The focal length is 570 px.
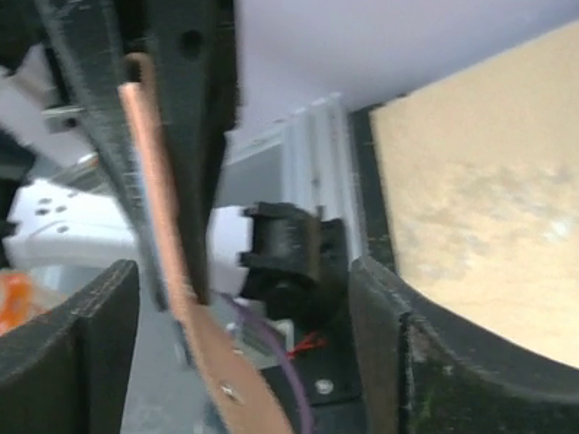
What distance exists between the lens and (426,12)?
2.130ft

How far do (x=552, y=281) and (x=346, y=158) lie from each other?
0.279 metres

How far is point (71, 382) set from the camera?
9.1cm

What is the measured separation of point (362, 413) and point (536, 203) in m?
0.248

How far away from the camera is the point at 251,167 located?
77.8cm

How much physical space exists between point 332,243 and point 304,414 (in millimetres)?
183

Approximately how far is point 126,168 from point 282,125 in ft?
2.046

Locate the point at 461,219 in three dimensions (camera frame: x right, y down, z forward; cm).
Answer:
(16.7, 0.2, 57.1)

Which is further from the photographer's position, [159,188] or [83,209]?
[83,209]

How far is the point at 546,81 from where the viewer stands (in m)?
0.598

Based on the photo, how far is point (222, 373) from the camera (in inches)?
5.44

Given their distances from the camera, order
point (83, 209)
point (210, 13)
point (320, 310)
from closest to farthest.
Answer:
point (210, 13) → point (83, 209) → point (320, 310)

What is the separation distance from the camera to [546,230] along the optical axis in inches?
20.43

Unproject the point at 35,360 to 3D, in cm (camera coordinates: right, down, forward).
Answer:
(-3.6, 2.1, 7.9)

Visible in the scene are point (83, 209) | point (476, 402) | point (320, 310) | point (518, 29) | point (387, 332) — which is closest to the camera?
point (476, 402)

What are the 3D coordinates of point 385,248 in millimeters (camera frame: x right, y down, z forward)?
(99, 32, 601)

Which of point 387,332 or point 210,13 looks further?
point 210,13

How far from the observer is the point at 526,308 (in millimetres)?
494

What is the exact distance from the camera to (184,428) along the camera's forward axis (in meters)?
0.610

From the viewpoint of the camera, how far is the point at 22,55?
0.300 m

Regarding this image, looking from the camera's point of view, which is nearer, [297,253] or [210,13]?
[210,13]

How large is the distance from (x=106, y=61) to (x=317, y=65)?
1.894 feet

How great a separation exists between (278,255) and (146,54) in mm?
325
